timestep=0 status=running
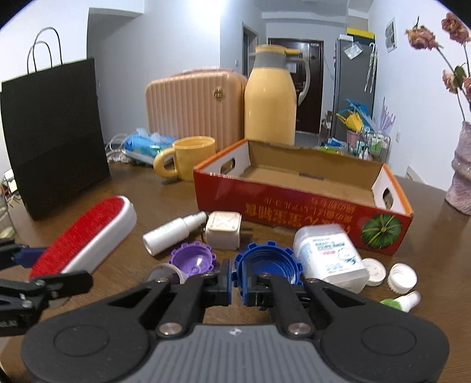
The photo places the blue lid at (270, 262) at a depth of 6.3 inches.
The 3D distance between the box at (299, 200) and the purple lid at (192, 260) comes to 6.2 inches.
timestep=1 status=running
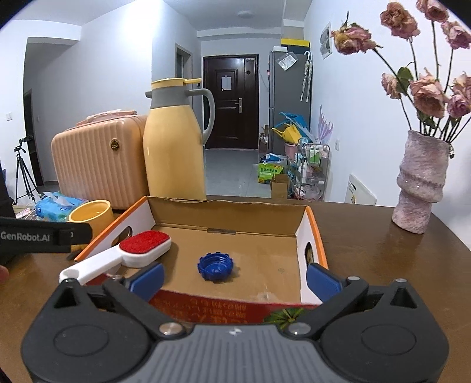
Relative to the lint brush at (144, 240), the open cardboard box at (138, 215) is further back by 3.1 inches.
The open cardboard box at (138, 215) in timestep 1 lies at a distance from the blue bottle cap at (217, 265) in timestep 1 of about 7.7 inches.
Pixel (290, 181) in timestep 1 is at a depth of 93.1 inches.
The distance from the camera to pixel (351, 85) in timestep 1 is 47.9 inches.
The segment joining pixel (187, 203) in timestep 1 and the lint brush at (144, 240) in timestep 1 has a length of 5.1 inches.
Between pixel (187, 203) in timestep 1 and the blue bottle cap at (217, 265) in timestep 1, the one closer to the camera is the blue bottle cap at (217, 265) in timestep 1.
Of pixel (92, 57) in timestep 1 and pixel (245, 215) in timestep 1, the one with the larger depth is pixel (92, 57) in timestep 1.
